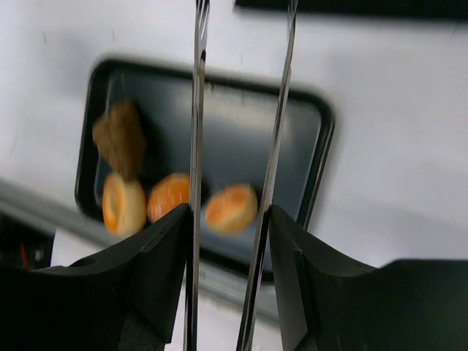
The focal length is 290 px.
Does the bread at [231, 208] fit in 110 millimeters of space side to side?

yep

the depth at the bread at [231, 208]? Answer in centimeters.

~31.6 centimeters

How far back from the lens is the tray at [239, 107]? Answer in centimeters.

~36.0 centimeters

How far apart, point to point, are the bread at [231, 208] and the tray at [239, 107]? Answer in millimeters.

~129 millimeters

